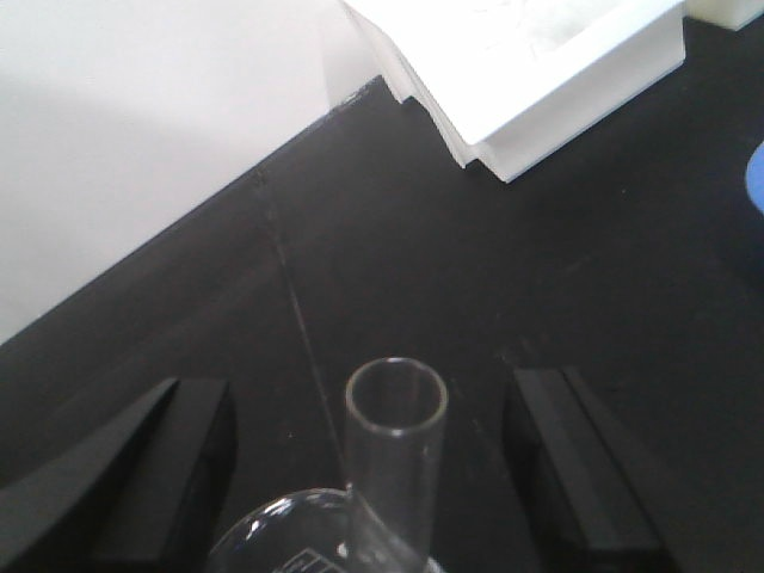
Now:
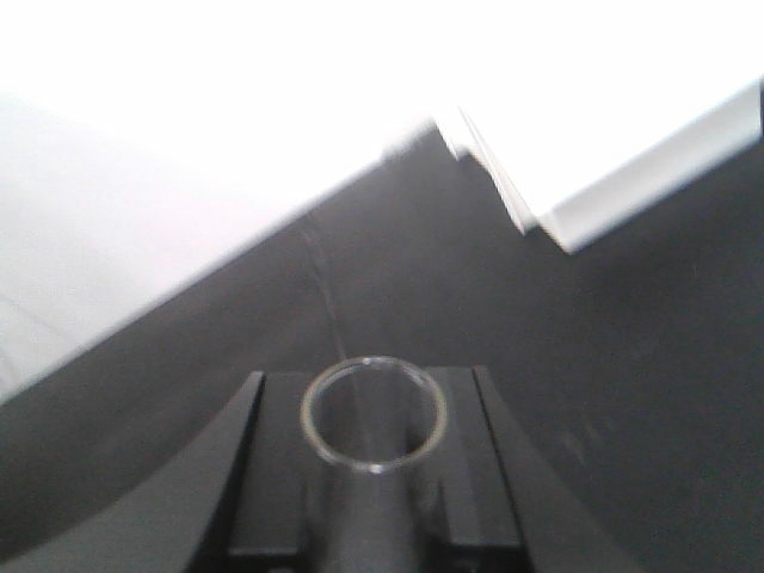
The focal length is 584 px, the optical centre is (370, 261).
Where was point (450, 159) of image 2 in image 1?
[394, 104]
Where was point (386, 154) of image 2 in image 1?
[332, 104]
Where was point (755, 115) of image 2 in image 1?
[677, 38]
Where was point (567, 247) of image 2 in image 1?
[503, 175]
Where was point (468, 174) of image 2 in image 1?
[411, 118]
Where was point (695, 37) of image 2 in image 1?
out of view
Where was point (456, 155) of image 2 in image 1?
[399, 99]
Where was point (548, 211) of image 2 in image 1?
[482, 139]
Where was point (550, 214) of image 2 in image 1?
[484, 142]
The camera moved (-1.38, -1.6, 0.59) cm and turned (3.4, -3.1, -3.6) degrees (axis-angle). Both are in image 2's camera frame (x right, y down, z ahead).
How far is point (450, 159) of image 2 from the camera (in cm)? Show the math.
In image 1: (394, 104)
Lens distortion: small
With the camera's turn undone = (394, 104) rotated by (-3.4, 3.1, 3.6) degrees = (434, 143)
Disparity in x = 434 − 450 = -16 px
Pixels from centre = 434 − 370 = 64 px
Depth = (focal length × move right − pixels from centre × move ahead) / disparity = (584 × (-1.38) − 64 × 0.59) / (-16) = (-805.92 − 37.76) / (-16) = -843.68 / (-16) = 52.7 cm
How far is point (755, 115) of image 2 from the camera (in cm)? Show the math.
In image 1: (677, 38)
Lens distortion: small
With the camera's turn undone = (677, 38) rotated by (-3.4, 3.1, 3.6) degrees = (725, 91)
Disparity in x = 725 − 755 = -30 px
Pixels from centre = 725 − 370 = 355 px
Depth = (focal length × move right − pixels from centre × move ahead) / disparity = (584 × (-1.38) − 355 × 0.59) / (-30) = (-805.92 − 209.45) / (-30) = -1015.37 / (-30) = 33.8 cm
